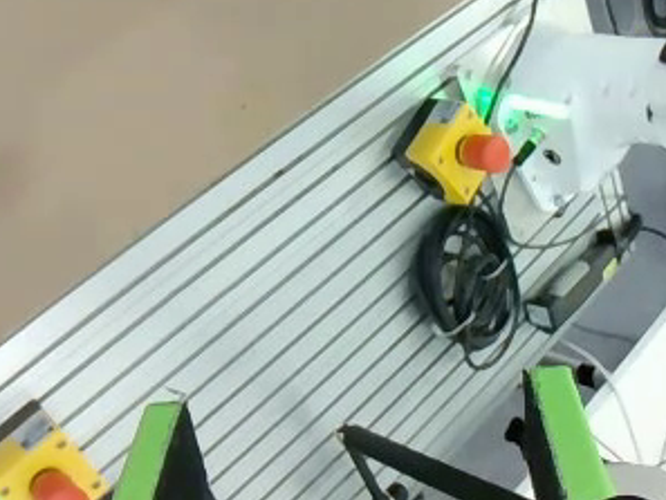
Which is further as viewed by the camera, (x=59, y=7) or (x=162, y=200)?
(x=162, y=200)

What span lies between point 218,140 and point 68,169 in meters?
0.10

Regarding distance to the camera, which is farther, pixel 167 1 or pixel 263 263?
pixel 263 263

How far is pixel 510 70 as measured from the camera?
85.3cm

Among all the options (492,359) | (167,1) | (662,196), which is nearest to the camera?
(167,1)

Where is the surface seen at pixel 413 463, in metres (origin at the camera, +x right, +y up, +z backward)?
(0.069, -0.185, -0.688)

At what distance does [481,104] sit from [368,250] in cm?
19.8

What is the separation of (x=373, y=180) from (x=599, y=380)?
17.69 inches

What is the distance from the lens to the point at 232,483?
76.7cm

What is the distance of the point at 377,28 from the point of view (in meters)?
0.58

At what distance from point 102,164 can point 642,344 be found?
822 mm

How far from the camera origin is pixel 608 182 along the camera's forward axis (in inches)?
41.21

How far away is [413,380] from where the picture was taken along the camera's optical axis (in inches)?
35.01

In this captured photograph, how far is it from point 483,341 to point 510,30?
1.143ft

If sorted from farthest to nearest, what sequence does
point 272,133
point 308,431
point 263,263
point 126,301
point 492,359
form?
1. point 492,359
2. point 308,431
3. point 263,263
4. point 126,301
5. point 272,133

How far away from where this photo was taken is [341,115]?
29.46 inches

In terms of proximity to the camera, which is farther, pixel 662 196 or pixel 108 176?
pixel 662 196

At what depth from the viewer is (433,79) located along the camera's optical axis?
0.81 metres

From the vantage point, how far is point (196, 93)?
50.3cm

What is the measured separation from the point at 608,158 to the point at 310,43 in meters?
0.43

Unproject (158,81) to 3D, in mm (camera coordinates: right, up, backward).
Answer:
(-107, 102, -484)

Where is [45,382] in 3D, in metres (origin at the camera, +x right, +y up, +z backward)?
(-0.231, -0.109, -0.625)

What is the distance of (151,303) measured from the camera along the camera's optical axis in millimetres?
672
